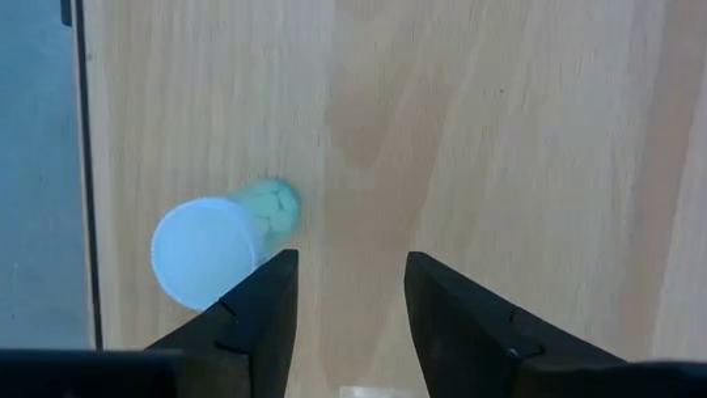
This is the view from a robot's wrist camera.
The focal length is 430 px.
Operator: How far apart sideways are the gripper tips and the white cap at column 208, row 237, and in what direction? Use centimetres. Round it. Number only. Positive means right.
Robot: -4
